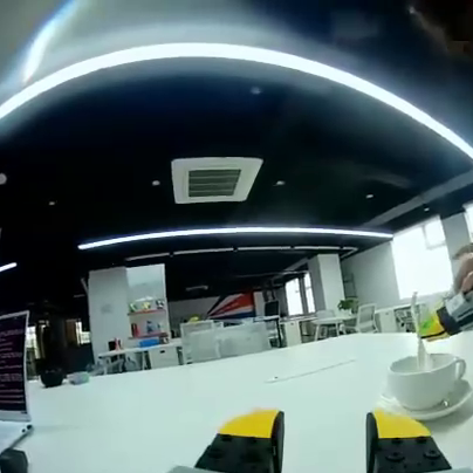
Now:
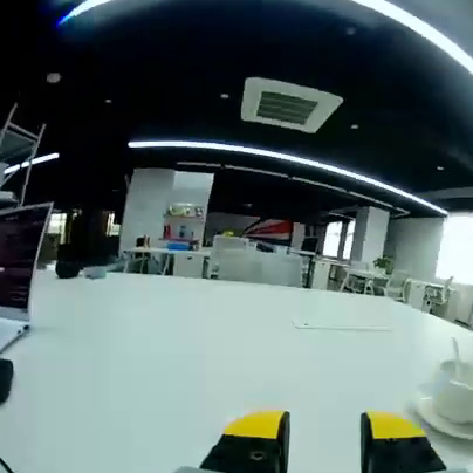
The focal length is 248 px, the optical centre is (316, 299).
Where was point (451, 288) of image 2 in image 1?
[418, 303]
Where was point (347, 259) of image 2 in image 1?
[312, 312]
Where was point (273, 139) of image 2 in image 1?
[209, 216]
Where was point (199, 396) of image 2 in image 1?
[192, 449]
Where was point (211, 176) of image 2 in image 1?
[161, 266]
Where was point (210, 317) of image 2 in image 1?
[191, 393]
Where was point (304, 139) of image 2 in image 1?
[238, 208]
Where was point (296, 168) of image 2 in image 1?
[238, 238]
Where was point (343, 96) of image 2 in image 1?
[262, 157]
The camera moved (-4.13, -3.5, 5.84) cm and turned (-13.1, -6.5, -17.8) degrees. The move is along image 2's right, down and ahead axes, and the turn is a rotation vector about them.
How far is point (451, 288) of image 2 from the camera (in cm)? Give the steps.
Same point in image 1: (418, 303)
Lens distortion: too large to triangulate
Estimated depth ≈ 499.3 cm
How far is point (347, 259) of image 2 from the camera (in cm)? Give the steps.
Same point in image 1: (312, 312)
Lens distortion: small
Without the rotation = (312, 312) rotated by (13.1, 6.5, 17.8) degrees = (345, 258)
Parallax in x = 345 - 347 = -2 px, too small to triangulate
Estimated depth ≈ 596.5 cm
